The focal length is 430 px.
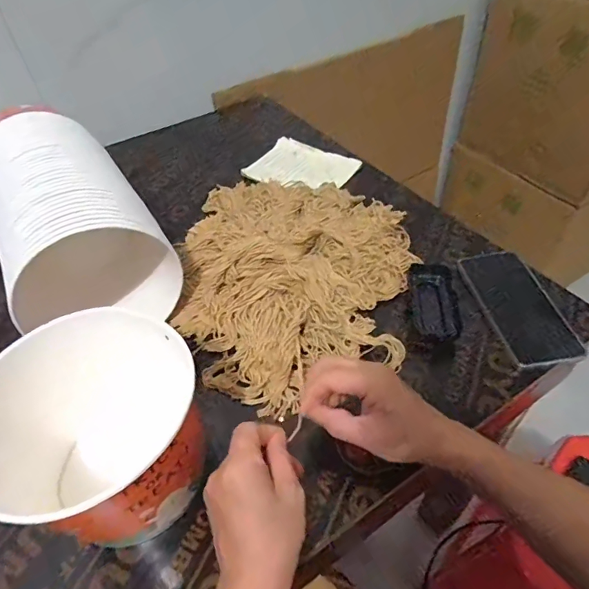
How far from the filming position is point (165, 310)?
0.47 meters

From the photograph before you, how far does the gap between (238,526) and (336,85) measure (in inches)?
59.81

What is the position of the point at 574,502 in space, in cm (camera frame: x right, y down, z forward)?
(21.7, 16.1, 33.4)

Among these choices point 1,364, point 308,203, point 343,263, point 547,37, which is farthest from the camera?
point 547,37

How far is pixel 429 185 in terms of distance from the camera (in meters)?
1.49

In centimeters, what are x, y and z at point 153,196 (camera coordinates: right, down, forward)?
(-23.8, -16.5, 73.1)

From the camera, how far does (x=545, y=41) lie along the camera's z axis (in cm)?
97.1

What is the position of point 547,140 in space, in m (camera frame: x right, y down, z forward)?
(0.644, -0.393, 1.102)

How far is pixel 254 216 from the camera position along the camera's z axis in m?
0.61

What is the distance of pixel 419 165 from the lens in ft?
4.80

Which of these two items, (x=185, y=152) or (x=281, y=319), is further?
(x=185, y=152)

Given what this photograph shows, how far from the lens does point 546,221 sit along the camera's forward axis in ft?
4.06

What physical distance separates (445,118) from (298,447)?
113.4cm

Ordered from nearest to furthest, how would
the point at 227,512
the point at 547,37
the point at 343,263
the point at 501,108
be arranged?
the point at 227,512 → the point at 343,263 → the point at 547,37 → the point at 501,108

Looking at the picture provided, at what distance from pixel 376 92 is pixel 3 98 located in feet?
3.55

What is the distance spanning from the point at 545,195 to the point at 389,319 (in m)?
0.95

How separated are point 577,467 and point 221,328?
1.967 feet

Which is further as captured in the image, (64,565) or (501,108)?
(501,108)

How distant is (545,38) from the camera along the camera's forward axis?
972 millimetres

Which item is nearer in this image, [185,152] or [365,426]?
[365,426]

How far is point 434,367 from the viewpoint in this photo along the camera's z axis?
46.4 centimetres

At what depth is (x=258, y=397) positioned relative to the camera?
1.448 feet

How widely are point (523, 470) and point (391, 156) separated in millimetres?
1340
